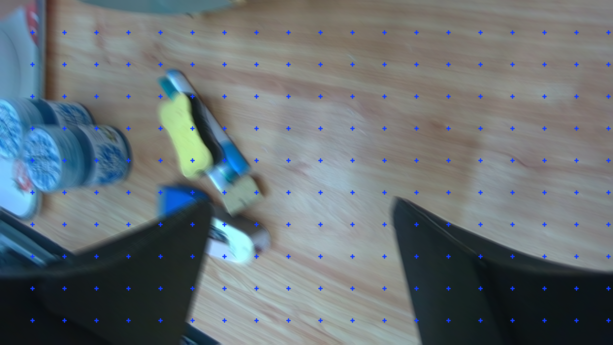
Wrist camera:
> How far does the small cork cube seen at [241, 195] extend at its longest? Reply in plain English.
It's 3.3 centimetres long.
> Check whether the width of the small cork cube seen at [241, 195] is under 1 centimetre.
no
